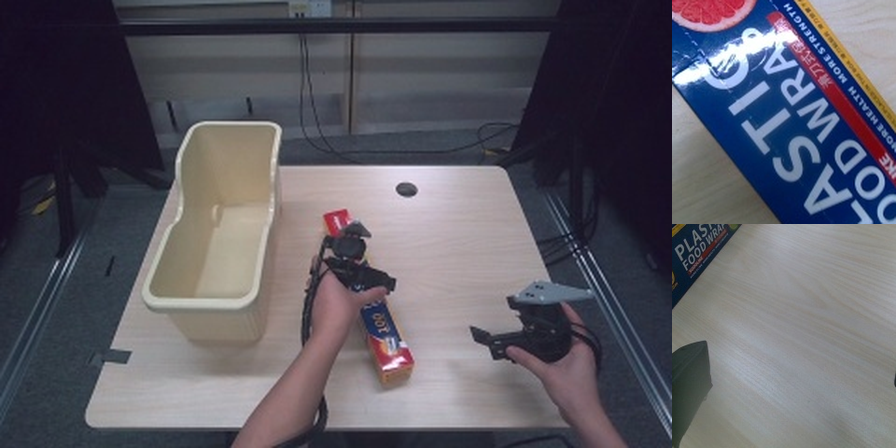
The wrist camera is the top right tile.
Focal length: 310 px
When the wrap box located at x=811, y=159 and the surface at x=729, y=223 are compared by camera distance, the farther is the surface at x=729, y=223.
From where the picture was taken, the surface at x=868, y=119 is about 4 inches away.
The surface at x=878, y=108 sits 4 inches from the camera.
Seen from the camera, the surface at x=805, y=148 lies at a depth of 4 inches.
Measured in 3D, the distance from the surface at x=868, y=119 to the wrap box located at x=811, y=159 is 1 inch.
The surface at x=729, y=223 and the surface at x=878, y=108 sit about 3 inches from each other.
